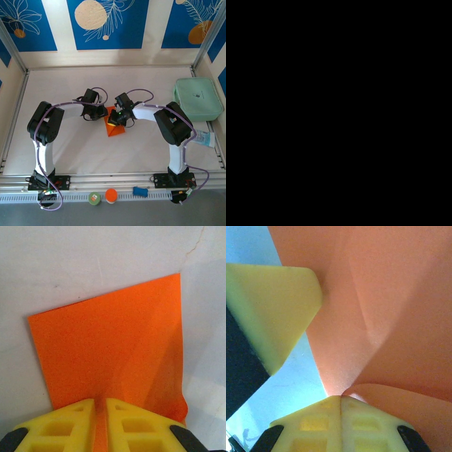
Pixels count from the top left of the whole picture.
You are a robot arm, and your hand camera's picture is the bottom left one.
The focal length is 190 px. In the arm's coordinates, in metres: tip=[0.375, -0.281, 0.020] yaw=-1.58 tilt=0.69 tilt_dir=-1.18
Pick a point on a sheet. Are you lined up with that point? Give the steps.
Sheet: pixel (108, 348)
Where the gripper would land if it went straight down: (98, 407)
Offset right in the picture ~ 0.006 m
Offset up in the picture ~ 0.030 m
Picture right, in the arm's axes = (cos(yaw), sin(yaw)) = (cos(-1.58), sin(-1.58)) = (-0.009, -1.000)
Picture up, in the arm's axes = (-sin(yaw), cos(yaw)) = (1.000, -0.009)
Move = offset right * picture right + offset up * picture up = 0.006 * (-0.009, -1.000) + 0.030 * (1.000, -0.009) = (0.030, -0.006) m
New position = tip + move = (0.375, -0.281) + (0.030, -0.006) = (0.405, -0.287) m
Distance to move = sqrt(0.030**2 + (-0.006)**2) = 0.031 m
Lined up (within 0.02 m)? 0.031 >= 0.02, so no
